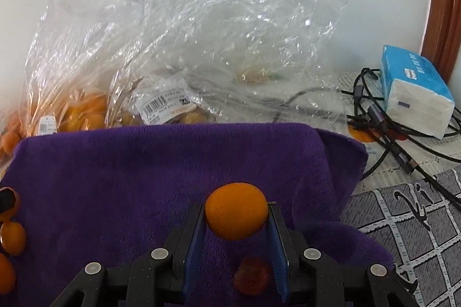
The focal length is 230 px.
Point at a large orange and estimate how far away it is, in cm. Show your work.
Location: (236, 209)
Endpoints: (206, 218), (267, 203)
Size in the image = √((267 − 206)² + (218 − 203)²) = 63 px
Physical size ≈ 3.1 cm
Depth = focal length × physical size / size in the image = 230 × 3.1 / 63 = 11.3 cm
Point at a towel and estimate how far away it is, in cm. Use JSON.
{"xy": [104, 196], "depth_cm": 17.1}
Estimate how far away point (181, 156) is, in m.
0.18
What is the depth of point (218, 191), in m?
0.11
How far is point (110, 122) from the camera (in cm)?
20.6
